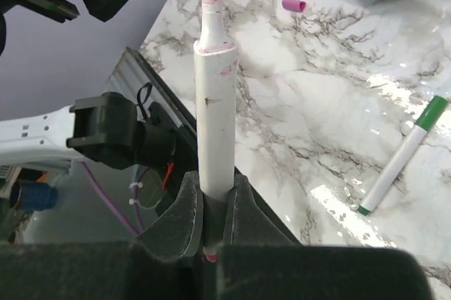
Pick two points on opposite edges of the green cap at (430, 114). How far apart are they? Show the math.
Physical size ≈ 3.1 cm
Endpoints: (422, 127), (443, 97)
Apparent size = √((443 - 422)² + (127 - 97)²) = 37 px
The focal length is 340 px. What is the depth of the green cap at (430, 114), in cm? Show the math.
Depth = focal length × physical size / apparent size = 340 × 3.1 / 37 = 28.5 cm
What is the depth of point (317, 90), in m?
0.375
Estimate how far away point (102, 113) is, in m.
0.404
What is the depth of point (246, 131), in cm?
43.1
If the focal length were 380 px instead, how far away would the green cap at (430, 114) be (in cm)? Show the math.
Depth = focal length × physical size / apparent size = 380 × 3.1 / 37 = 31.8 cm
